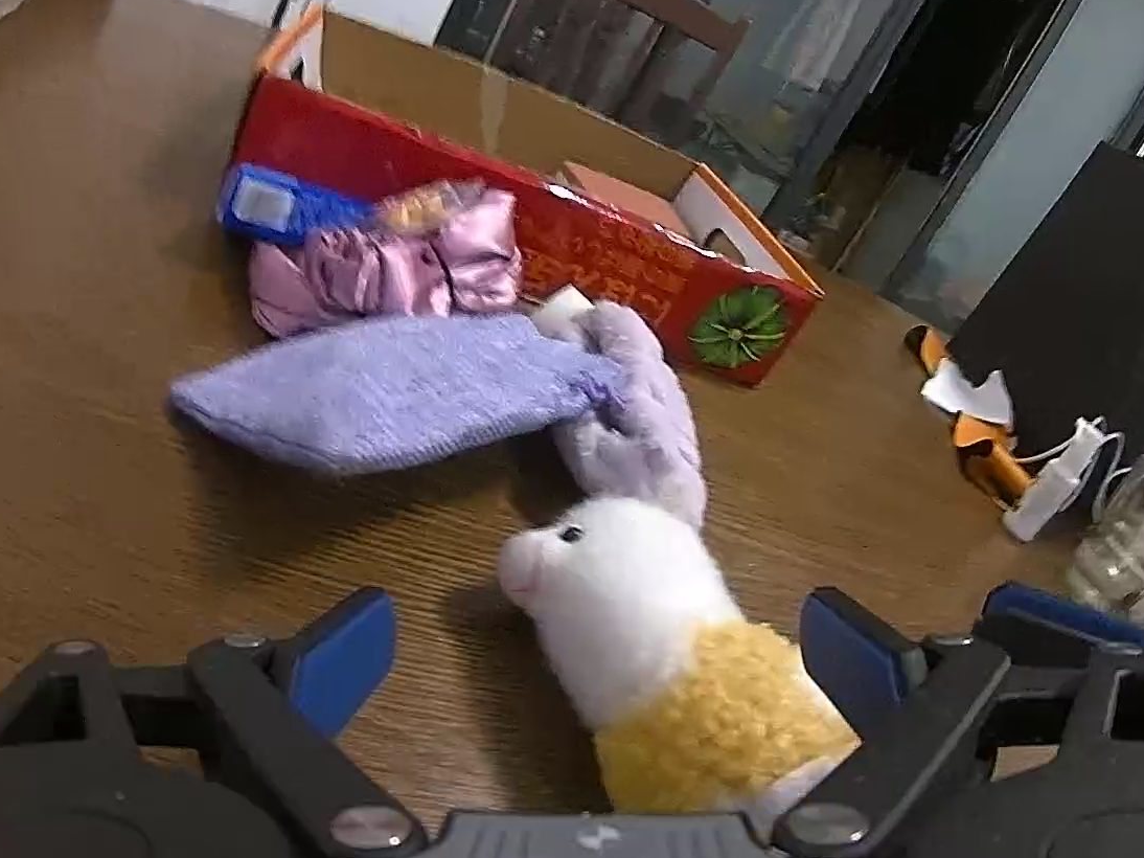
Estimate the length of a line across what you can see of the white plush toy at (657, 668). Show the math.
Real span ≈ 5.1 cm
Endpoints: (582, 719), (741, 613)
Span in the image = √((741 - 582)² + (719 - 613)²) = 191 px
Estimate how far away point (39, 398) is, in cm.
19.7
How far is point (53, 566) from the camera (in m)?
0.161
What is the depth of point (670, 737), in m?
0.174
